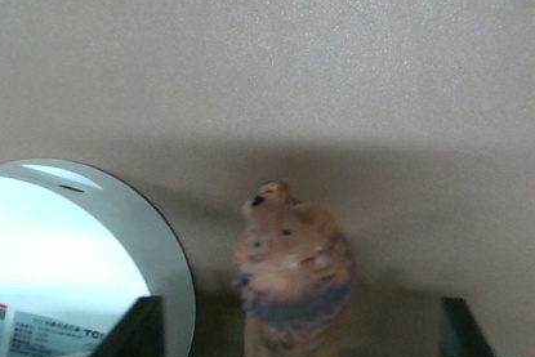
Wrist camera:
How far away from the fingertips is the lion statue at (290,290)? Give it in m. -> It measures 0.050 meters.
